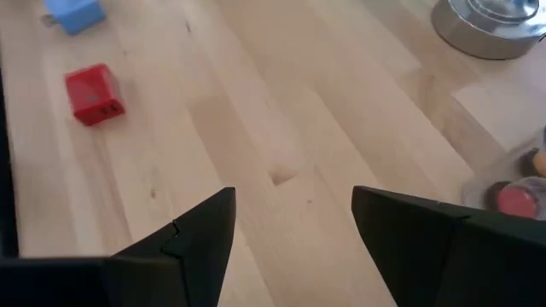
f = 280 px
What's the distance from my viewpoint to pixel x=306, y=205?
26.7 centimeters.
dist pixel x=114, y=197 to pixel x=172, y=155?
6.8 centimeters.
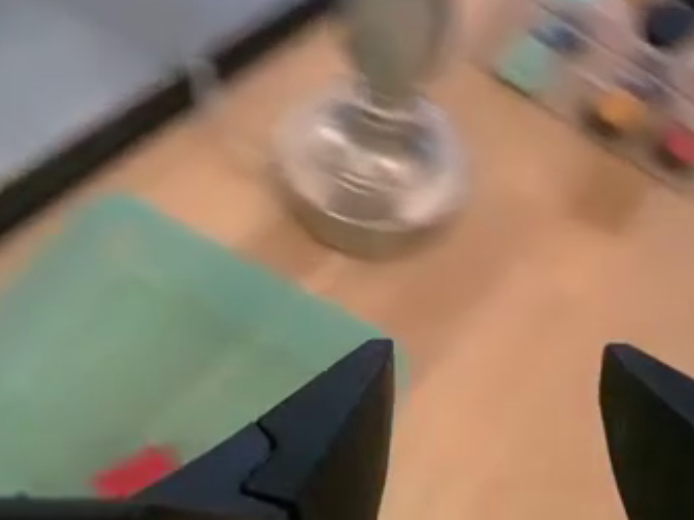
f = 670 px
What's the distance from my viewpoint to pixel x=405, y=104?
38.8 centimeters.
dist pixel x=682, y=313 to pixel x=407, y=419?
21.2 centimeters.
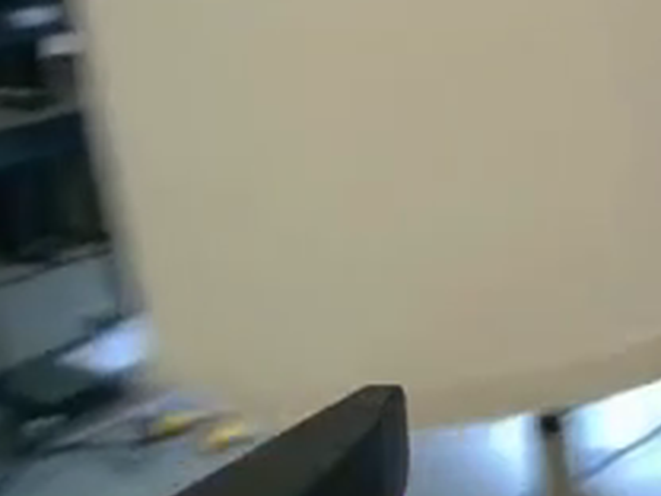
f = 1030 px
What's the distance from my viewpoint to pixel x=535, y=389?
29.6 centimeters.
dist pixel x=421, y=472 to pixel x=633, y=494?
61.0 centimeters.
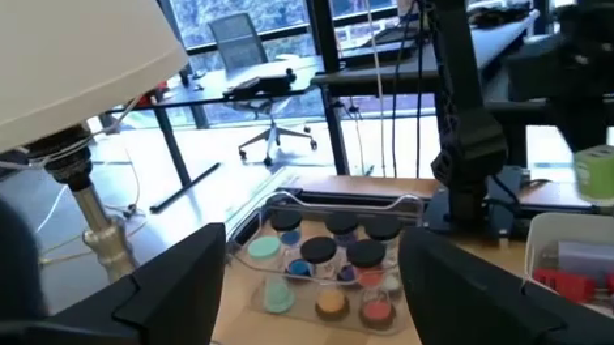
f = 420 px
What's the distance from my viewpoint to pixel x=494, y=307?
6.9 centimeters.
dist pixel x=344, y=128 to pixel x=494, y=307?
264.3 centimeters.
